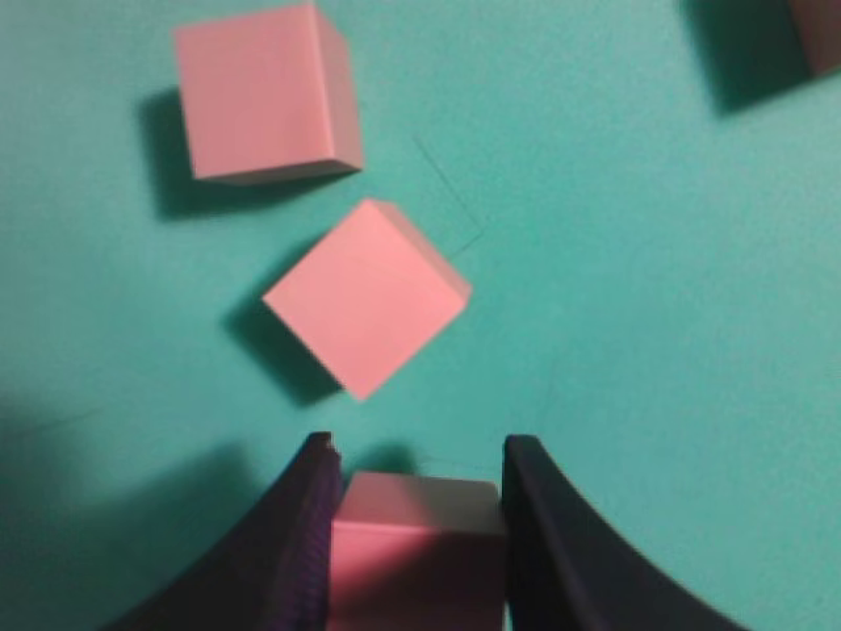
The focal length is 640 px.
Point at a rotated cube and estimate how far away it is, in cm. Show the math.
Position in the image: (367, 297)
Edges: (319, 242), (418, 349)
Size in pixels = sqrt((418 - 319)^2 + (349 - 242)^2) = 146 px
Physical size ≈ 2.9 cm
Distance from the camera = focal length * physical size / size in pixels = 640 * 2.9 / 146 = 12.7 cm
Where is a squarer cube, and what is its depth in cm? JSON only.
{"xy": [268, 92], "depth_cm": 12.7}
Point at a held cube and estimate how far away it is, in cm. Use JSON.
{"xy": [417, 548], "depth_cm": 9.7}
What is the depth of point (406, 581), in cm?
9.8
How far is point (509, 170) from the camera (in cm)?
15.3
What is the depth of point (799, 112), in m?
0.145
